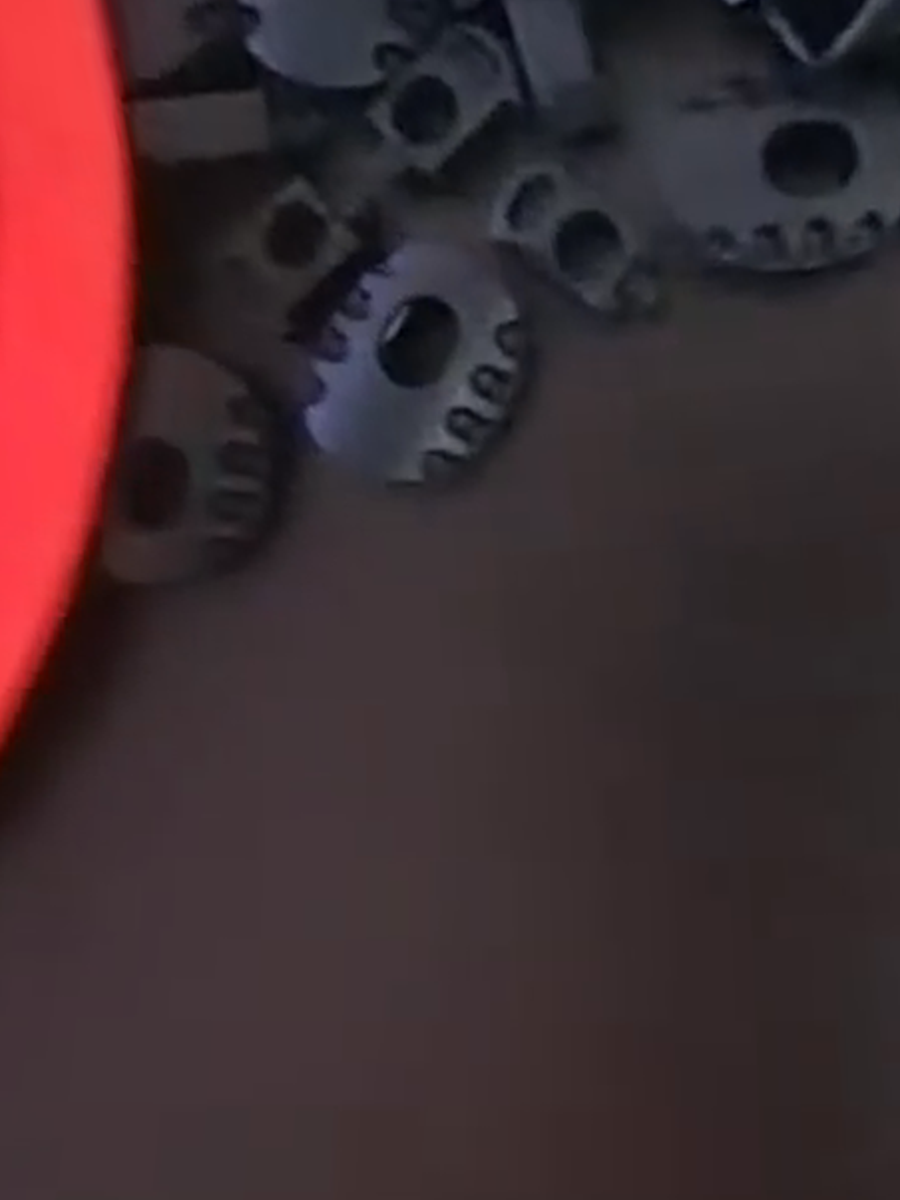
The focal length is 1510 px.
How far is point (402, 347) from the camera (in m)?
0.131
